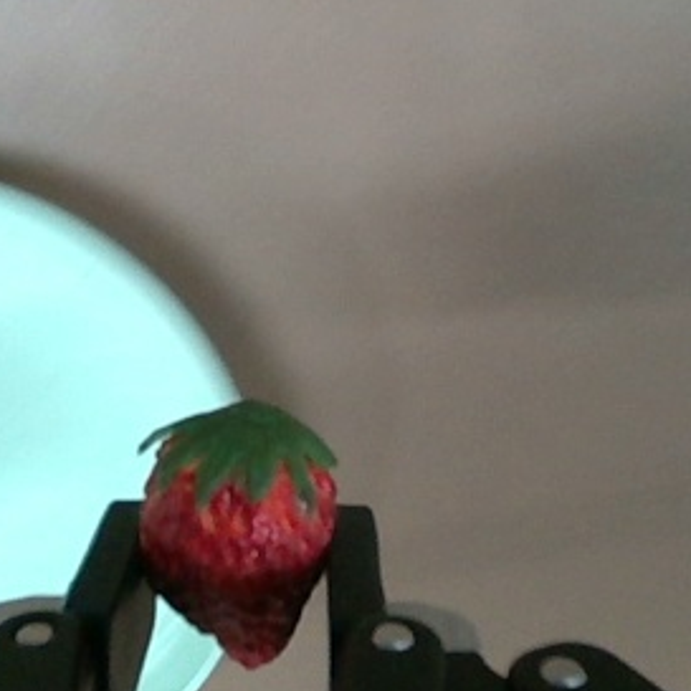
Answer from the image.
### Give your best guess for how wide the bumpy strawberry is. [inches]
Approx. 1.1 in

